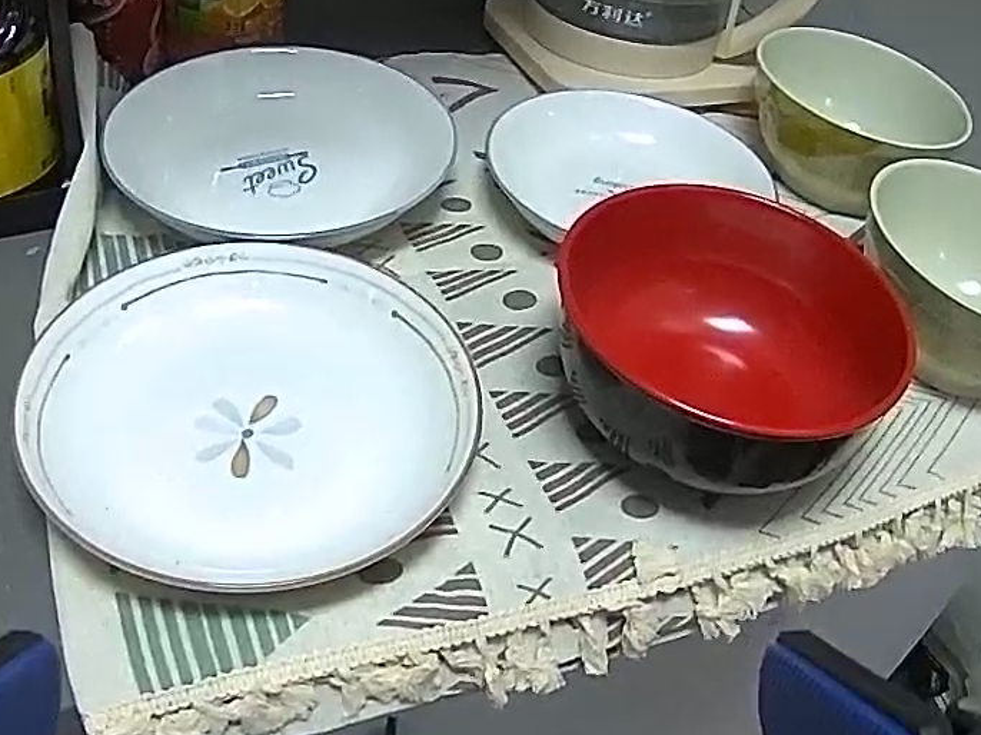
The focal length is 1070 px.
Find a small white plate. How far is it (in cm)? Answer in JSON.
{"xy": [229, 416], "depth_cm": 48.3}
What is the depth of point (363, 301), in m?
0.519
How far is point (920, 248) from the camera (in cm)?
58.8
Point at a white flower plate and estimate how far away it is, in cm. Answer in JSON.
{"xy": [564, 152], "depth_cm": 64.9}
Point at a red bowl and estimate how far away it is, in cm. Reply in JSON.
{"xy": [730, 306], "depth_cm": 52.7}
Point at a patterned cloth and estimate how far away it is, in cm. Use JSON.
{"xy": [564, 558], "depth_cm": 44.7}
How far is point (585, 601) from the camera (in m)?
0.443
